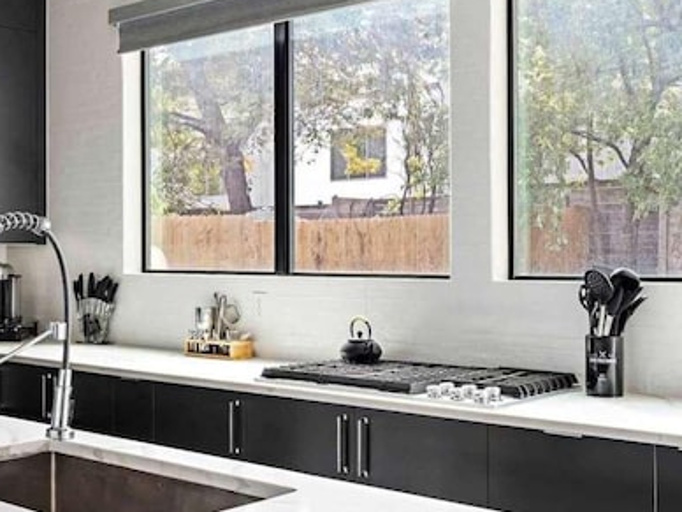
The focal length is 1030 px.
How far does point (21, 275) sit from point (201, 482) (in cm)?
355

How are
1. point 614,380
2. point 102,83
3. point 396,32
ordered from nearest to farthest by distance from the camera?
point 614,380
point 396,32
point 102,83

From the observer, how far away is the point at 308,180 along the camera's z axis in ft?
13.3

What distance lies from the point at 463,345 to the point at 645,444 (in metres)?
1.08

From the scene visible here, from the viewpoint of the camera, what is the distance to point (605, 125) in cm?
332

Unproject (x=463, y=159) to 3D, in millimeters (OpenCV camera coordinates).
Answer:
(411, -327, 3512)

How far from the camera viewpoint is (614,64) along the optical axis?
10.8 ft

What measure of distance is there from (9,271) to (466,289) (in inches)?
94.7

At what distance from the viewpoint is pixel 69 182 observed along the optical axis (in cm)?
487

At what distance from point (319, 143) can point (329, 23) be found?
1.52 feet

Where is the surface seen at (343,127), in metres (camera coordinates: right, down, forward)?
(0.01, -0.49, 3.96)

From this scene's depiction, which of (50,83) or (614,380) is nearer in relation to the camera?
(614,380)

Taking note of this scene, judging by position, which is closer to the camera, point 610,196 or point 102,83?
point 610,196

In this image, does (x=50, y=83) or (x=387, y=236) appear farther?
(x=50, y=83)

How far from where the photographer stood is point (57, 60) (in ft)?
16.1

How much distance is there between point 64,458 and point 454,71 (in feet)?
6.59

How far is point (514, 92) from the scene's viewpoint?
137 inches

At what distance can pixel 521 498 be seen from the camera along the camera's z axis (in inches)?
106

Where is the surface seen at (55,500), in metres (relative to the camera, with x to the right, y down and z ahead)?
(-0.59, 0.51, 2.11)

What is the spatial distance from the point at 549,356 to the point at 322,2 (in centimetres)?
154

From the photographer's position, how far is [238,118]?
4.34 m

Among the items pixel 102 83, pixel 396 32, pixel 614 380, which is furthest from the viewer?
pixel 102 83

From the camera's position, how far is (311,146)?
160 inches
